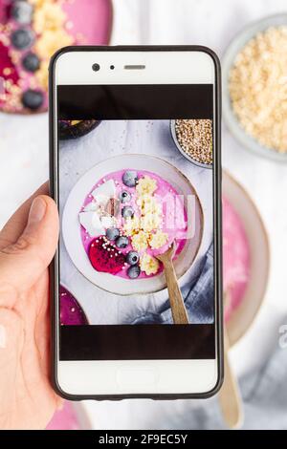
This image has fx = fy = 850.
A string stretched from the smartphone at (136,221) to the surface at (188,178) would measure 2.9 centimetres.
The smartphone at (136,221) appears at a camera distance of 37.0 centimetres.
Looking through the camera, the surface at (96,127) is about 36.5 centimetres away.
Relative to the camera, the surface at (101,290) sits at a depth of 37.1 centimetres.
